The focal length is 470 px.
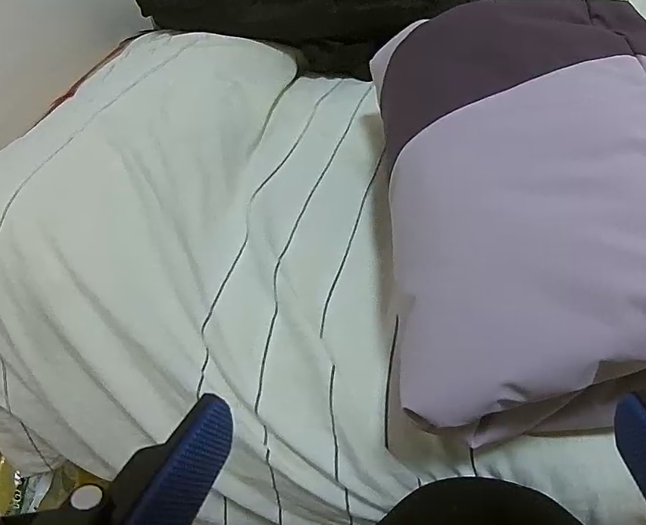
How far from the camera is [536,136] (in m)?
0.234

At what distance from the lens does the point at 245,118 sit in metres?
0.541

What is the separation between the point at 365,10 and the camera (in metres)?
0.594

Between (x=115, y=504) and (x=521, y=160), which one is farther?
(x=521, y=160)

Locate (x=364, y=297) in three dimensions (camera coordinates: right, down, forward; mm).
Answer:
(31, 26, 350)

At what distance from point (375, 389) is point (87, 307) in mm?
230

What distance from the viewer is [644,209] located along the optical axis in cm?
18.8

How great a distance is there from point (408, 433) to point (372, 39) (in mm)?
557

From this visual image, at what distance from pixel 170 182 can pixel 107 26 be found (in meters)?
0.537

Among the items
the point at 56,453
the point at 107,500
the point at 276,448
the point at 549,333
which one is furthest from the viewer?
the point at 56,453

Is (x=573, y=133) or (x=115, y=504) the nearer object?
(x=115, y=504)

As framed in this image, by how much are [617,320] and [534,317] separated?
0.039 m

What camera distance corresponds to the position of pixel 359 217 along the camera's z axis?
418mm

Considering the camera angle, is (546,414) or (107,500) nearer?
(107,500)

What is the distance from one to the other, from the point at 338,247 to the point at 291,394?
0.137m

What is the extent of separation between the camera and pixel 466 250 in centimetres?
21.6

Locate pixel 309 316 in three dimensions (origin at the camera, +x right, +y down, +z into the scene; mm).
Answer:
(-11, 40, 350)

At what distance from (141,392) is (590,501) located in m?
0.307

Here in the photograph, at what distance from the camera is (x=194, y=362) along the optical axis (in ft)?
1.073

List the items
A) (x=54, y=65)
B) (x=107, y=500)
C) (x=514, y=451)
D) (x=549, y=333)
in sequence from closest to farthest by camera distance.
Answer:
(x=107, y=500) → (x=549, y=333) → (x=514, y=451) → (x=54, y=65)

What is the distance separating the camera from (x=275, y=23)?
62.0 cm

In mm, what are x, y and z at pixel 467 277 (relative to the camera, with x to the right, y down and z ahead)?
(68, 7, 215)

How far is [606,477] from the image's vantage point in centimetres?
20.8
